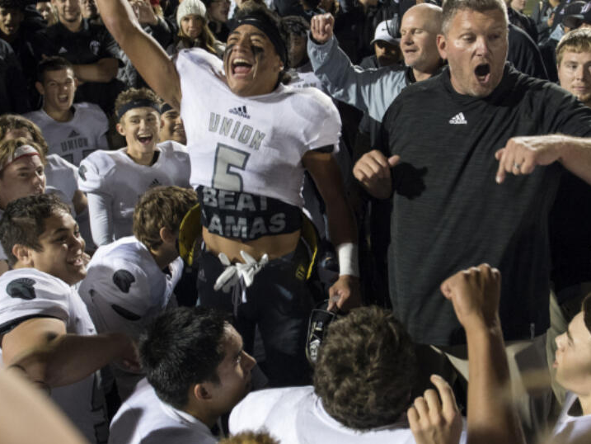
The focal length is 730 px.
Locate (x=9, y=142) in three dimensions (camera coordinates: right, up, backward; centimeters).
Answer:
(-148, 42, -393)

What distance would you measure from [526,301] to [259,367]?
1.27 metres

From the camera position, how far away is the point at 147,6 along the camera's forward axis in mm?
6044

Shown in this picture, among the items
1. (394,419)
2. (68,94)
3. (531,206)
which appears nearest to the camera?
(394,419)

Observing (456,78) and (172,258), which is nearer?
(456,78)

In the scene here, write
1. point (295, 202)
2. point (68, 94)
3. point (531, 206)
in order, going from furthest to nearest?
point (68, 94), point (295, 202), point (531, 206)

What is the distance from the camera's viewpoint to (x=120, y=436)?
249cm

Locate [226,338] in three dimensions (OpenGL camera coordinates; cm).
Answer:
(-24, -41, -262)

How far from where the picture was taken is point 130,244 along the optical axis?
3480 mm

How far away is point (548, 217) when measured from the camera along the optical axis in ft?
10.6

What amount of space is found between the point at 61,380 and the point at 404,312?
1.36 m

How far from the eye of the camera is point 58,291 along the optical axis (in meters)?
2.80

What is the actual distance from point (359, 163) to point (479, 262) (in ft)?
2.03

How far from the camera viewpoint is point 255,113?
326 cm

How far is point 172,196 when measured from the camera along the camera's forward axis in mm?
3622

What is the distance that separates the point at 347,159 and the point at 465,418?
2831 millimetres

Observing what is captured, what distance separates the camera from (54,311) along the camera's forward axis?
8.82 feet

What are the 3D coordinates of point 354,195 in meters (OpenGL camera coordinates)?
(0.35, 0.16, -4.38)

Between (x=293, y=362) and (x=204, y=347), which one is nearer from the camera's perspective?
(x=204, y=347)

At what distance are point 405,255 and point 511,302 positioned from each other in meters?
0.48

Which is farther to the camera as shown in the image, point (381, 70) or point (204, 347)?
point (381, 70)

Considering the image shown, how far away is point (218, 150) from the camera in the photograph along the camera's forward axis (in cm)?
331

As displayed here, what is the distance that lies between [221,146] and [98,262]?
760mm
